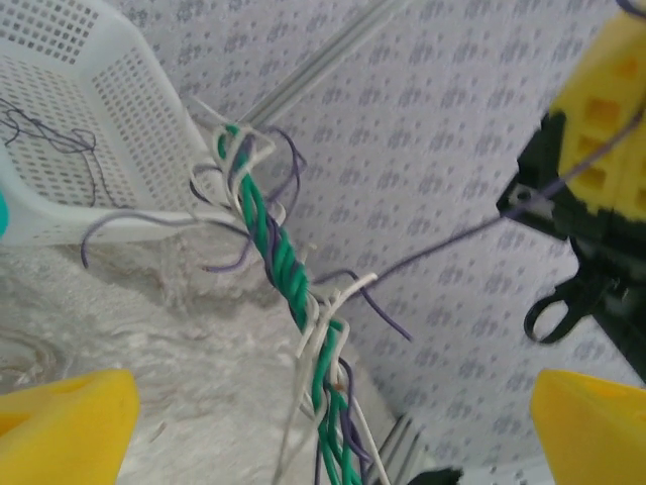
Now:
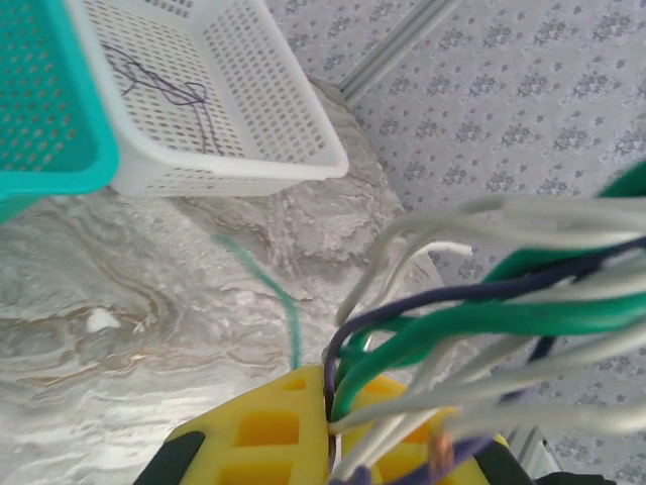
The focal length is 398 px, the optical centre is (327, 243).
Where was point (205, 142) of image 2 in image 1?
[94, 189]
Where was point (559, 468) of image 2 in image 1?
[436, 467]
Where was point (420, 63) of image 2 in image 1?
[306, 113]
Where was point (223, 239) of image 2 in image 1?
[114, 284]
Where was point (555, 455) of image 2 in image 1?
[436, 458]
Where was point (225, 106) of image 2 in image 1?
[115, 152]
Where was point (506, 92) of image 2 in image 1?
[379, 143]
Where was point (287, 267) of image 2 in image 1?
[180, 307]
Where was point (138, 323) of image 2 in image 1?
[22, 374]
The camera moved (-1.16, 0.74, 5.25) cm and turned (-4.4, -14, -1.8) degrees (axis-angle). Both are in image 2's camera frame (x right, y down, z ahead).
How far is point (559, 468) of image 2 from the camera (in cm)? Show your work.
Same point in image 1: (436, 467)
Lens distortion: small
Corrected for the turn = (436, 467) rotated by (4.4, 14, 1.8) degrees = (536, 453)
Parallax in x = 536 - 559 = -23 px
Pixels from centre = 536 - 327 = 209 px
Depth = (focal length · move right - pixels from centre · move ahead) / parallax = (398 · (-1.16) - 209 · 5.25) / (-23) = (-461.68 - 1097.25) / (-23) = -1558.93 / (-23) = 67.8 cm
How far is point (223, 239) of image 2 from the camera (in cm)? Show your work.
Same point in image 1: (114, 284)
Lens distortion: small
Corrected for the turn = (114, 284) rotated by (4.4, 14, 1.8) degrees = (227, 246)
Parallax in y = 246 - 239 = 7 px, too small to triangulate
Depth ≈ 40.6 cm
